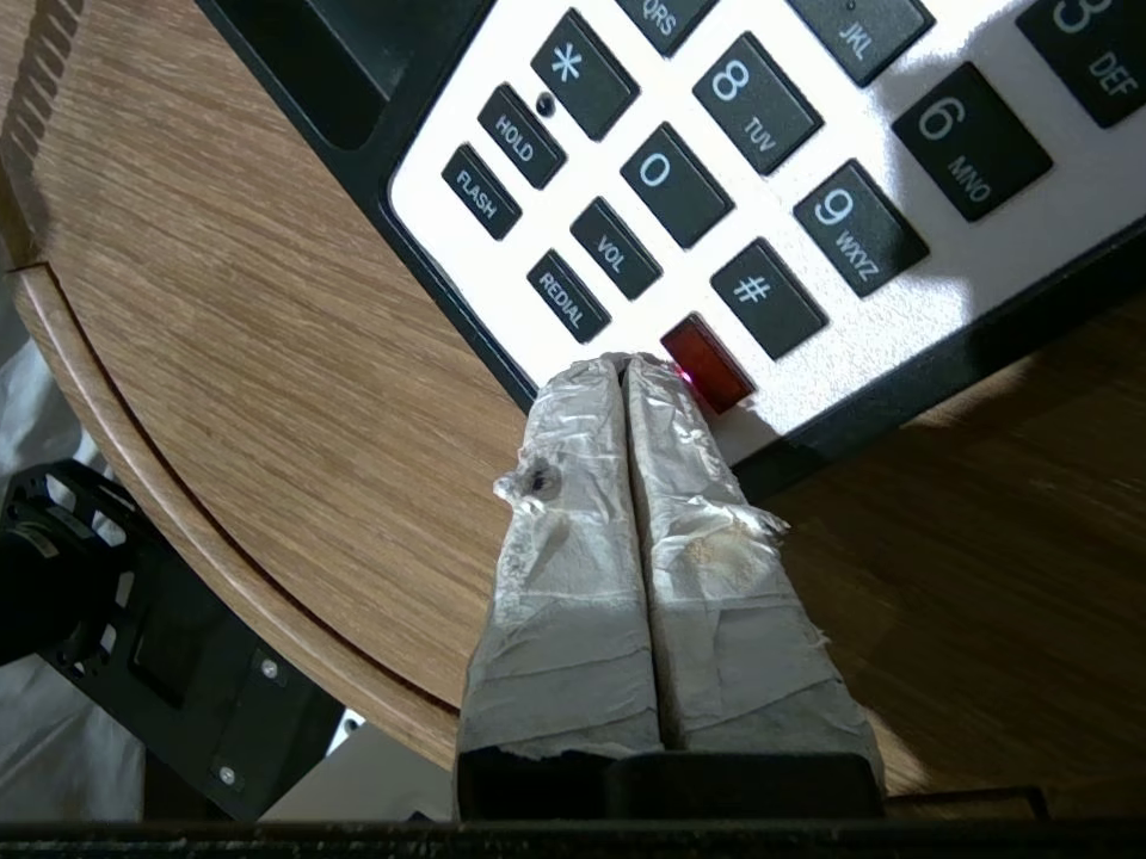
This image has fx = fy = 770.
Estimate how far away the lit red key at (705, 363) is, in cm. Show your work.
Real span ≈ 1.4 cm
Edge pixels: (677, 326), (735, 404)
Span in the image = sqrt((735 - 677)^2 + (404 - 326)^2) = 97 px
Distance = focal length * real span / span in the image = 770 * 1.4 / 97 = 11.1 cm
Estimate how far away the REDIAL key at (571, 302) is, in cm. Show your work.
Real span ≈ 1.4 cm
Edge pixels: (538, 262), (597, 333)
Span in the image = sqrt((597 - 538)^2 + (333 - 262)^2) = 92 px
Distance = focal length * real span / span in the image = 770 * 1.4 / 92 = 11.7 cm
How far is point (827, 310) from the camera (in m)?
0.099
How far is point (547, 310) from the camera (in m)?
0.124
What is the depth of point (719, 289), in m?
0.105
